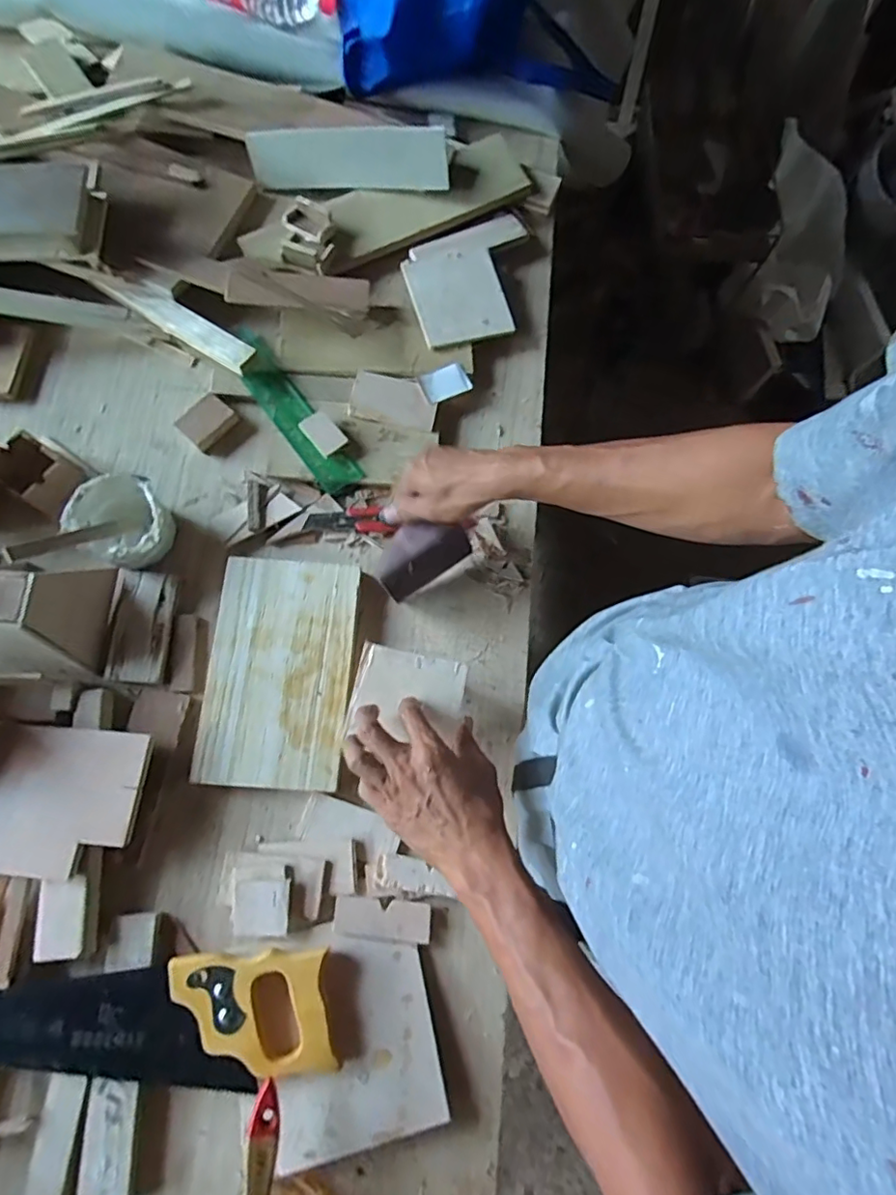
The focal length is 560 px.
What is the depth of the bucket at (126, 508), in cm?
59.6
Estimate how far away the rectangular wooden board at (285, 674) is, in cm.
57.0
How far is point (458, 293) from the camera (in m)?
0.678
